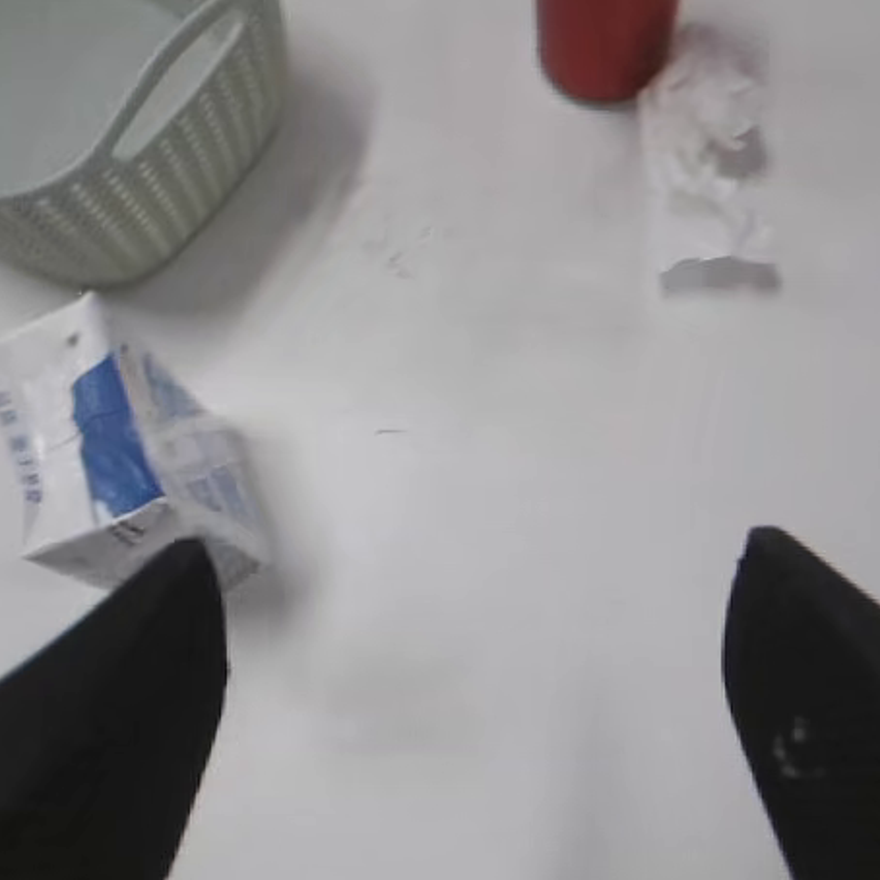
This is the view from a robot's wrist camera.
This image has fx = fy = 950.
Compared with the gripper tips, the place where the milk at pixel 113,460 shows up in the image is higher.
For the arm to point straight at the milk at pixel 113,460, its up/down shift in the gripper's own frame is 0.033 m down.
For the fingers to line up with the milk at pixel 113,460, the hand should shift 0.087 m to the left.
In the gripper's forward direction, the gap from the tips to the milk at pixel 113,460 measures 0.110 m.
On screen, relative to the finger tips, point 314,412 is higher.
